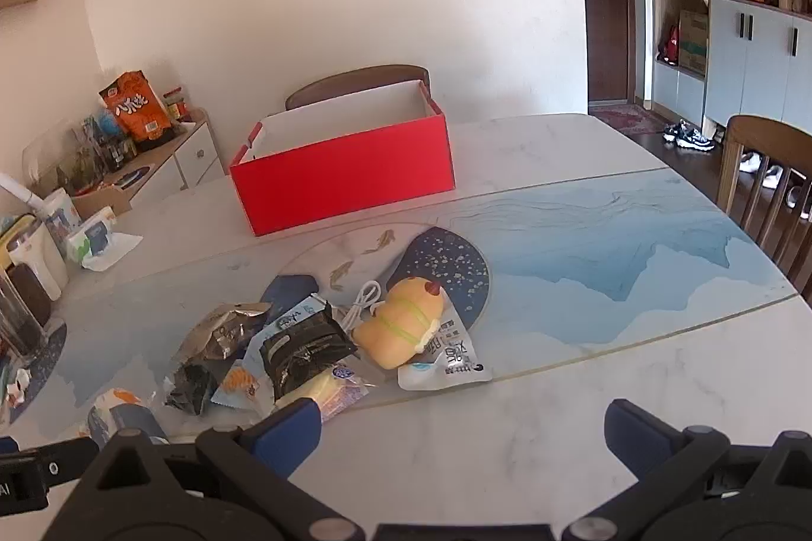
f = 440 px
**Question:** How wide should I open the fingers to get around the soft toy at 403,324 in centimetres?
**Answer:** 4.4

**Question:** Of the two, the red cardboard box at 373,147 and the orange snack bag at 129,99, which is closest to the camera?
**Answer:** red cardboard box

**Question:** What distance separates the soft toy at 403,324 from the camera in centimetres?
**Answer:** 31.6

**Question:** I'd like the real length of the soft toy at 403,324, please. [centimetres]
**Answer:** 7.5

